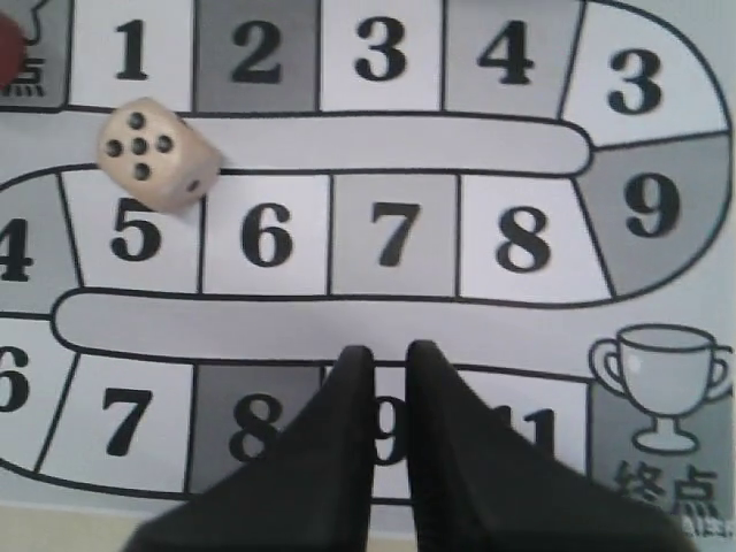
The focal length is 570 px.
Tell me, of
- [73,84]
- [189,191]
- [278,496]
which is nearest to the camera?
[278,496]

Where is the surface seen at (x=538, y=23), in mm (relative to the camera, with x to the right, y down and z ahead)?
(62, -83, 206)

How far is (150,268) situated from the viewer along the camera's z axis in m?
0.21

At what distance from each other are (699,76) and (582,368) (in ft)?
0.36

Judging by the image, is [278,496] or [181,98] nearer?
[278,496]

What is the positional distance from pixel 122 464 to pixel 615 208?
19.7 centimetres

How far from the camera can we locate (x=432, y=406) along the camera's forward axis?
0.09 m

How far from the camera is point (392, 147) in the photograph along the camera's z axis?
206 mm

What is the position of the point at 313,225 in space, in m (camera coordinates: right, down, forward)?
(-0.020, -0.010, 0.206)

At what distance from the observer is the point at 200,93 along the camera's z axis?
0.692 feet

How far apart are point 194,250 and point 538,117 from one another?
0.13 metres

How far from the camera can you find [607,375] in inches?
7.78

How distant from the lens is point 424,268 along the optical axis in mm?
203

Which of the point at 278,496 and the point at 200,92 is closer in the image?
the point at 278,496

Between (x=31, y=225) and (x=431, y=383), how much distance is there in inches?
7.10

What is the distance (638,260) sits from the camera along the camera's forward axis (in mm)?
199

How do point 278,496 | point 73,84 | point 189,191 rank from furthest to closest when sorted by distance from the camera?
point 73,84 → point 189,191 → point 278,496

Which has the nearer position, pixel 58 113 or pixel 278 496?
pixel 278 496

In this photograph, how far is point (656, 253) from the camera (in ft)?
0.65

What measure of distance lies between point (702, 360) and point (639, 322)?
2.4 cm

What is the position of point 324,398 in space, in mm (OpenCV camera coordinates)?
(-7, 23, 92)

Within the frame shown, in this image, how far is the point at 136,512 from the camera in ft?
0.66
